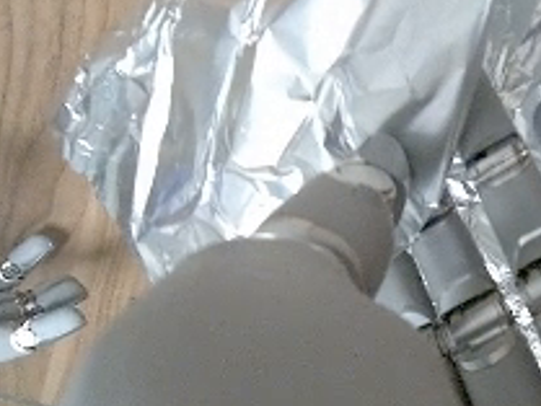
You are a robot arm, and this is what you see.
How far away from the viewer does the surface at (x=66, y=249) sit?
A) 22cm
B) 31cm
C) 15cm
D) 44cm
D) 44cm
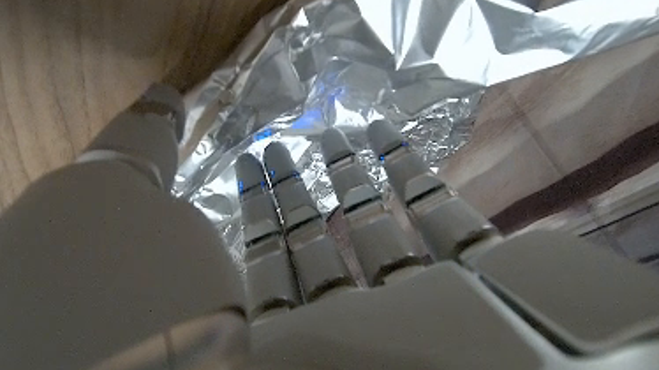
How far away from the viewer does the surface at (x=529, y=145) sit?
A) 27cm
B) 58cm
B) 58cm
